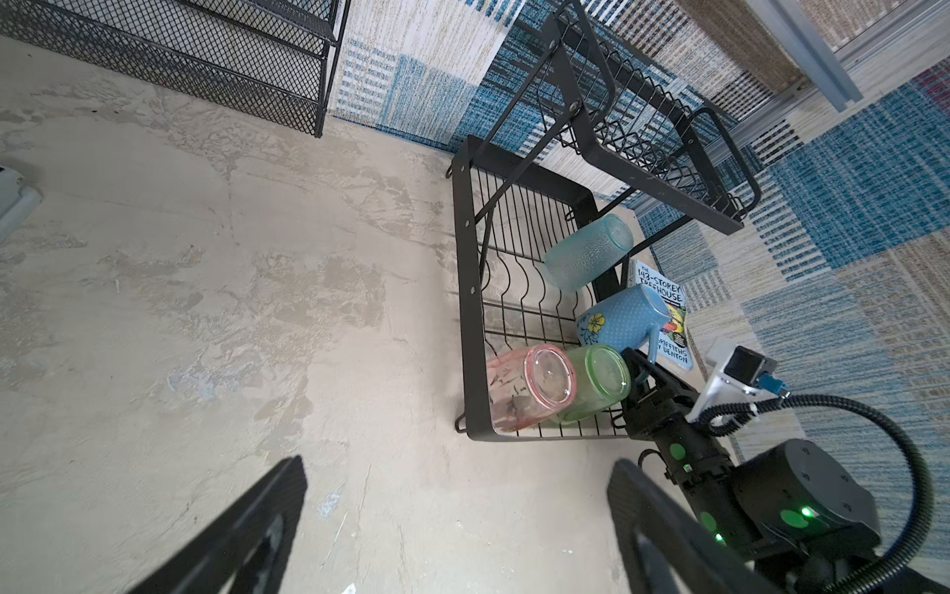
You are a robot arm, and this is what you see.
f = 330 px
(1) Which would the camera see as farther away: the blue mug at pixel (625, 320) or the green tumbler at pixel (601, 370)?
Solution: the blue mug
(2) How wide does the pebbled teal tumbler at pixel (585, 254) measure?
Solution: 6.9 cm
(3) Depth to the pebbled teal tumbler at pixel (585, 254), please.
Solution: 48.8 cm
